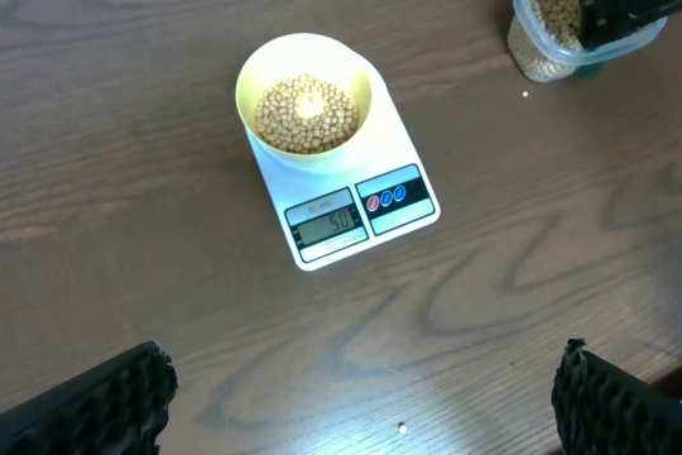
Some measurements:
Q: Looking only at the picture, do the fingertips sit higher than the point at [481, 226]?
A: No.
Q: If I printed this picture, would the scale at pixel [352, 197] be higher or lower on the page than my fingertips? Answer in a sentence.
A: In the picture, the scale at pixel [352, 197] appears higher than the fingertips.
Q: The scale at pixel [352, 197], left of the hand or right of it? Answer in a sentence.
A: In the photo, the scale at pixel [352, 197] is found to the left of the gripper.
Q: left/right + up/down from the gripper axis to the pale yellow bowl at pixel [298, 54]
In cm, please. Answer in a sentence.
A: It's 6.5 centimetres left and 4.9 centimetres up in the gripper's frame.
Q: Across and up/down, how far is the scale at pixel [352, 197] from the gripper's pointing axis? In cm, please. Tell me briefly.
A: Move the gripper 1.5 centimetres left and 7.7 centimetres down.
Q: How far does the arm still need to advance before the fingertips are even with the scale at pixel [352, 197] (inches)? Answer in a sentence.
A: The approach-axis offset between the TCP and the scale at pixel [352, 197] is 11.8 inches.
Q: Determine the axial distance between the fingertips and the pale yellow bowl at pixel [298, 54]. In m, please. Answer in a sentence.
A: The forward offset of the pale yellow bowl at pixel [298, 54] from the gripper's fingertips along the approach axis is 0.340 metres.
